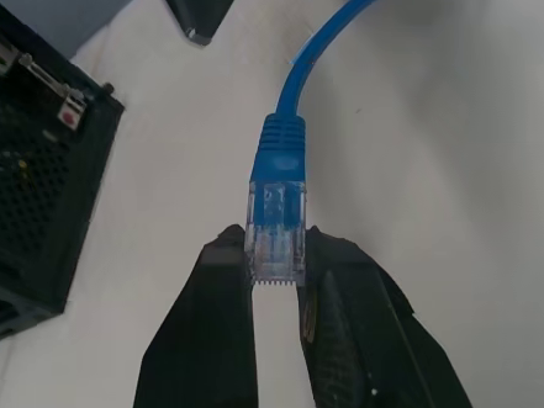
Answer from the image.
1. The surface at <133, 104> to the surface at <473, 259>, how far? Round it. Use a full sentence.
The real-world distance between the surface at <133, 104> and the surface at <473, 259> is approximately 0.30m.
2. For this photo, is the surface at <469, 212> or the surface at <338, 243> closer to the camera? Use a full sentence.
Depth-wise, of the surface at <469, 212> and the surface at <338, 243>, the nearer is the surface at <338, 243>.
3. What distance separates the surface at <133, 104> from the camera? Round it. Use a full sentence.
From the viewpoint of this photo, the surface at <133, 104> is 0.38m away.
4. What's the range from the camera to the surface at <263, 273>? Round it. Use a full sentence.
The scene depth at the surface at <263, 273> is 0.09m.
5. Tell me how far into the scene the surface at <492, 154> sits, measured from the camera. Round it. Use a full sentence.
The camera is separated from the surface at <492, 154> by 0.16m.
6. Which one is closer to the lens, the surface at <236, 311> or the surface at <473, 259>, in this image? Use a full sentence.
Looking at the surface at <236, 311> and the surface at <473, 259>, what sits nearer the lens is the surface at <236, 311>.
